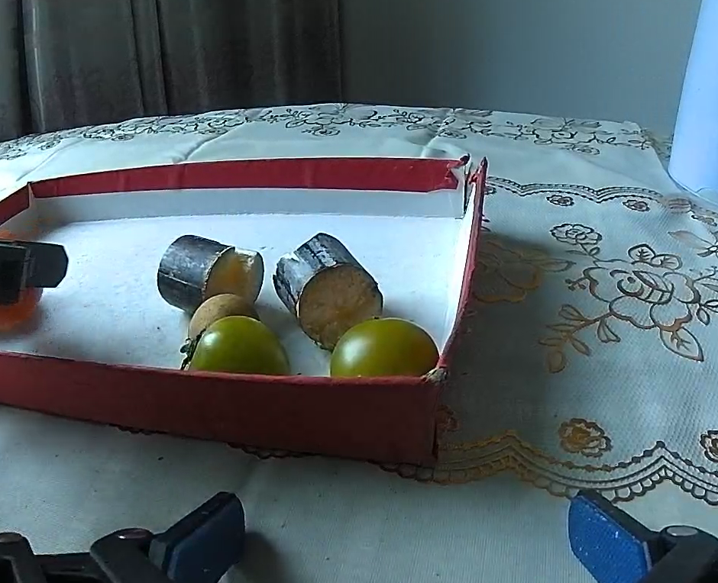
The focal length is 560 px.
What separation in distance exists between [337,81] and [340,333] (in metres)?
1.24

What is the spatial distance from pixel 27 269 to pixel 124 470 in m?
0.07

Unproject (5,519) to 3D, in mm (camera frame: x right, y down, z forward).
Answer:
(-120, 71, 154)

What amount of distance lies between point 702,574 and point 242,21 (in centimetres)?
129.4

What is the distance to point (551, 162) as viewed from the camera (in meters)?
0.44

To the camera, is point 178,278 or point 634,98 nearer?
point 178,278

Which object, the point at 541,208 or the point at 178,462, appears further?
the point at 541,208

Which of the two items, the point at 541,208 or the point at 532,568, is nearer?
the point at 532,568

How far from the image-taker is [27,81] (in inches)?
30.68

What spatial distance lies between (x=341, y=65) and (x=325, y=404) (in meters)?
1.30

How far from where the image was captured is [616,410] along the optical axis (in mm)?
187

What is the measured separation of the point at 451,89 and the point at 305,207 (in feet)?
3.19

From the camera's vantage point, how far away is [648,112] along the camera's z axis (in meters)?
0.98

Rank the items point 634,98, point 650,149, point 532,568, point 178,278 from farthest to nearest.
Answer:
1. point 634,98
2. point 650,149
3. point 178,278
4. point 532,568

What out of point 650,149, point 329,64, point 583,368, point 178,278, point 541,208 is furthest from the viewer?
point 329,64

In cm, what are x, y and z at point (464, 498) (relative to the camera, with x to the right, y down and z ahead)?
(3.1, 6.1, 15.9)

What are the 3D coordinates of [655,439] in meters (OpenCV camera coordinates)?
(0.101, 0.049, 0.172)

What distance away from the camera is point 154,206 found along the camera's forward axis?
353 millimetres

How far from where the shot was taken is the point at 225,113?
641mm

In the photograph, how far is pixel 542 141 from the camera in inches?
19.48

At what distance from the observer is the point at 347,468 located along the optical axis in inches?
6.75

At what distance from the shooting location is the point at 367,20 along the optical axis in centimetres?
122.6

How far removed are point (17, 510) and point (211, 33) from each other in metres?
1.05
